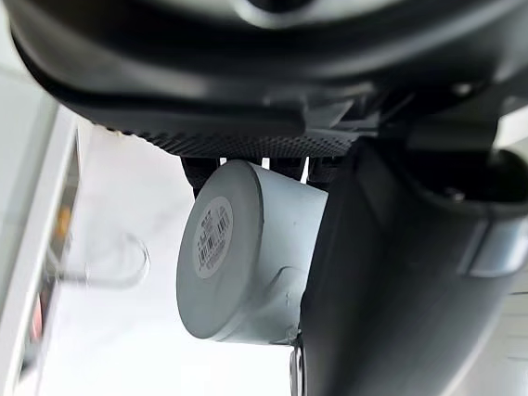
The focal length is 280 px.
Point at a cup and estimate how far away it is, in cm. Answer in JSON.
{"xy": [250, 256], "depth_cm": 8.8}
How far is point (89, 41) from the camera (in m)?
0.04
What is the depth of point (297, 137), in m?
0.07
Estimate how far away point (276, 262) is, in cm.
8.8
